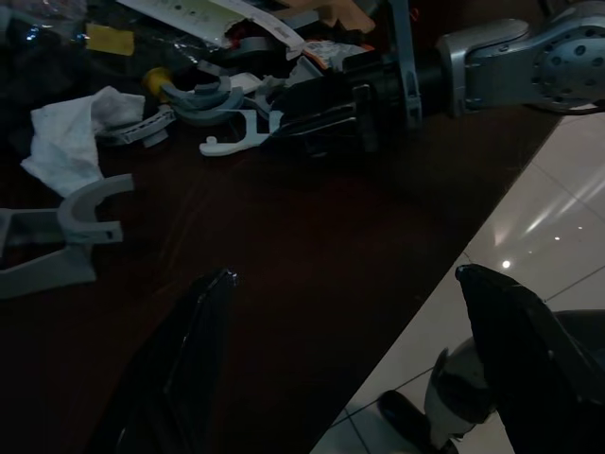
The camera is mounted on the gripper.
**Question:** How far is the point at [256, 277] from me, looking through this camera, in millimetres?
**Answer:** 239 mm

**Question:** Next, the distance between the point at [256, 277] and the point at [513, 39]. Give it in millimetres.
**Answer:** 229 mm

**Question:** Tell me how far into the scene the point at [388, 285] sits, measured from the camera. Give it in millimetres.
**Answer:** 247 mm

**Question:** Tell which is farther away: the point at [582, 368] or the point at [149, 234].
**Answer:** the point at [149, 234]

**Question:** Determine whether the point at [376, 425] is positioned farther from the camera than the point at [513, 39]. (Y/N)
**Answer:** Y

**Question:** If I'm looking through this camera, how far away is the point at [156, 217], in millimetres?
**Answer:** 261 mm

